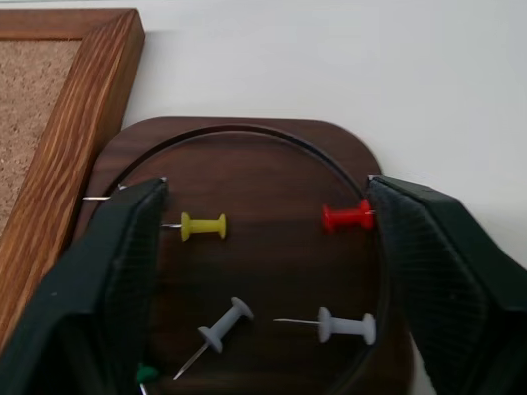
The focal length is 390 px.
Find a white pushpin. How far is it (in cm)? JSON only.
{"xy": [214, 334], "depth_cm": 9.5}
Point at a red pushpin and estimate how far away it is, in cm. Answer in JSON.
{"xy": [343, 217], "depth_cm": 11.1}
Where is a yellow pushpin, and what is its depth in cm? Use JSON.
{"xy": [187, 225], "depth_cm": 11.1}
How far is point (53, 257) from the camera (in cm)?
10.3
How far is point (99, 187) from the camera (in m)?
0.119
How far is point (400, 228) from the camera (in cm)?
8.8
